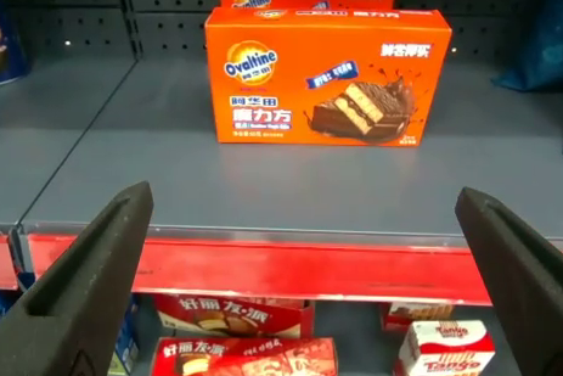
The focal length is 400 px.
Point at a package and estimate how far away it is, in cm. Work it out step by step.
Position in the image: (325, 74)
Endpoints: (211, 75), (438, 78)
Size in the image = √((438 - 211)² + (78 - 75)²) = 227 px
True size ≈ 18.1 cm
Depth = focal length × true size / size in the image = 400 × 18.1 / 227 = 31.9 cm
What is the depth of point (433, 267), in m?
0.274
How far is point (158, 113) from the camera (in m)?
0.390
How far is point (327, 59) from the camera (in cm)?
30.7
